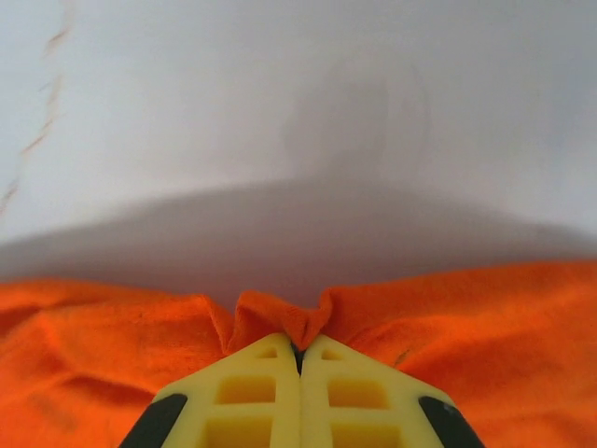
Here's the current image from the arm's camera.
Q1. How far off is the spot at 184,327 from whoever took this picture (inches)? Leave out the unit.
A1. 5.1

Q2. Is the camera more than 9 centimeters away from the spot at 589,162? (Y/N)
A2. Y

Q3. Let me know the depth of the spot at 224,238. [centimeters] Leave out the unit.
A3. 12.8

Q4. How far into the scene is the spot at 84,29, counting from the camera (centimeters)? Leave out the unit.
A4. 11.4

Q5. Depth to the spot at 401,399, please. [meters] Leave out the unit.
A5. 0.063

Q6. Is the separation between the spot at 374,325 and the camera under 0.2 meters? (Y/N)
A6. Y

